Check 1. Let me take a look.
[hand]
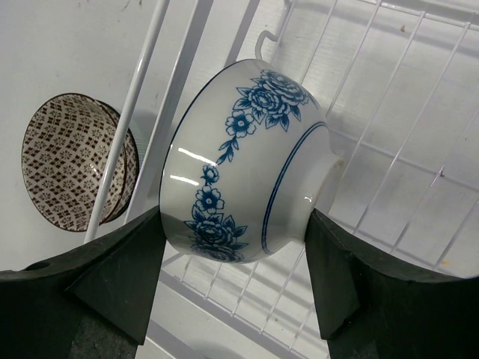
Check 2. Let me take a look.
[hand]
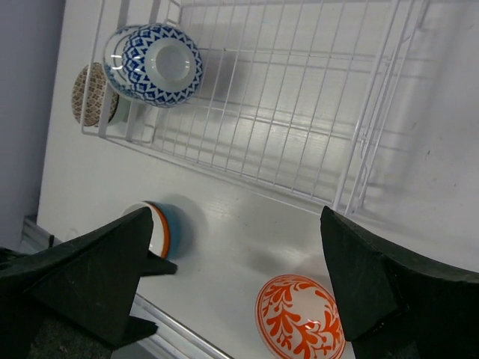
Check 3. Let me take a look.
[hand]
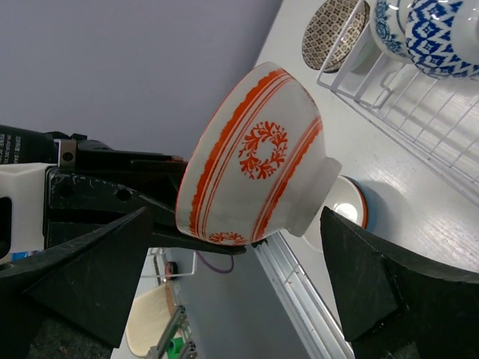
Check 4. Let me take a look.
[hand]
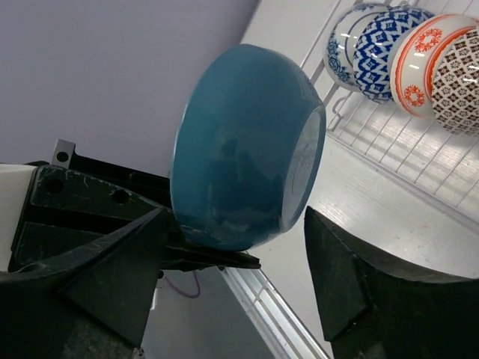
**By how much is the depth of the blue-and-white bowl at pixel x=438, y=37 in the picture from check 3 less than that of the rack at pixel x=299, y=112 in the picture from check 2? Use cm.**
14.7 cm.

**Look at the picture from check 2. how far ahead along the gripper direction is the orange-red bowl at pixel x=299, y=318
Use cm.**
2.7 cm.

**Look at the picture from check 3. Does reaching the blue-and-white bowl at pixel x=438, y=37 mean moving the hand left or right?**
Right.

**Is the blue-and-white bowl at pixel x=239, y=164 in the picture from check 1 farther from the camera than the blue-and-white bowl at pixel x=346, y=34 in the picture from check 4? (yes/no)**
No.

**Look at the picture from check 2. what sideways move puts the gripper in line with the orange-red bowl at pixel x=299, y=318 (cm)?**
Right: 7.8 cm.

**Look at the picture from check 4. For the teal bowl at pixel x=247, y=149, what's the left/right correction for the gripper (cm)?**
Right: 0.6 cm.

